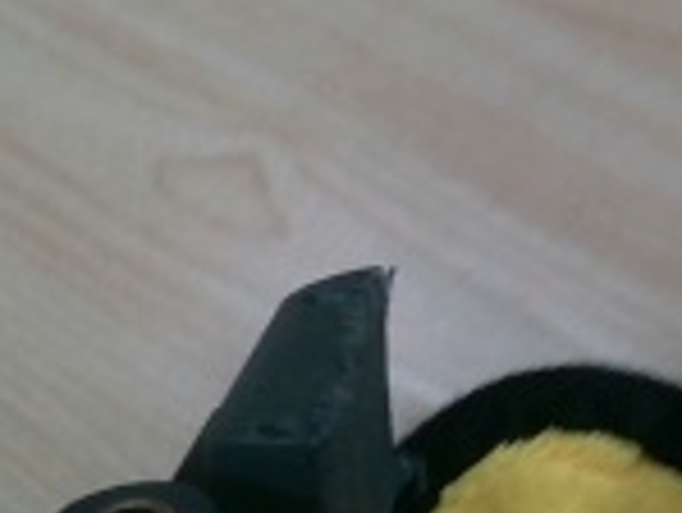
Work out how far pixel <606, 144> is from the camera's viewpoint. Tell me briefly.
The camera is separated from pixel <606, 144> by 129 millimetres.
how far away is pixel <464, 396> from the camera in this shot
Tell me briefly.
The camera sees pixel <464, 396> at a depth of 116 millimetres.
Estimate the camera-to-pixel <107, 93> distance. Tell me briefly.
The distance from the camera to pixel <107, 93> is 149 millimetres.
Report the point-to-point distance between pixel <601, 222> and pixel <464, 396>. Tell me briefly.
The estimated distance from pixel <464, 396> to pixel <601, 222> is 29 millimetres.
